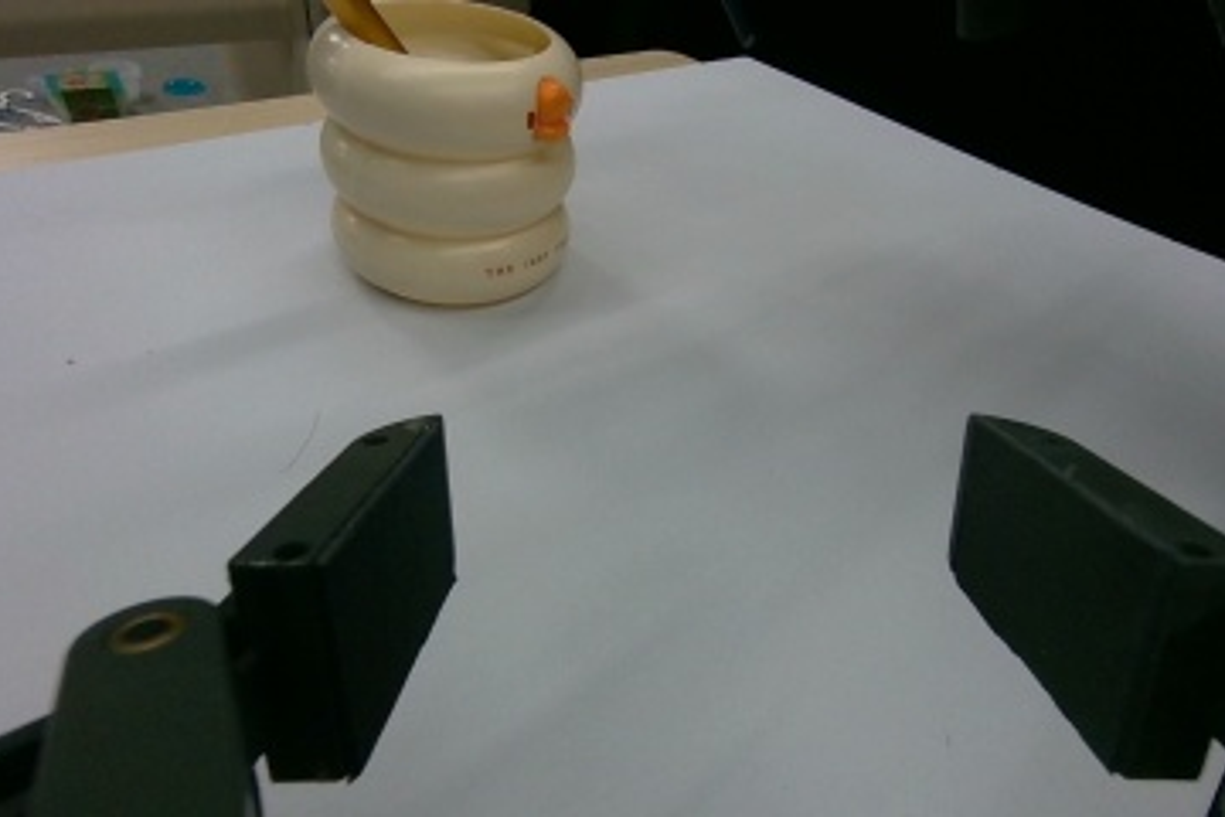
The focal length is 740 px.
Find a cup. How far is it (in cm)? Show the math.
Position in the image: (440, 154)
Opposite edges: (321, 153), (573, 153)
Apparent size = 573 - 321 = 252 px
Actual size ≈ 9.7 cm
Distance = focal length * actual size / apparent size = 740 * 9.7 / 252 = 28.5 cm
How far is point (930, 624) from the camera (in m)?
0.229
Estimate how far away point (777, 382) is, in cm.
31.0
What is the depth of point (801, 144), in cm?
52.0
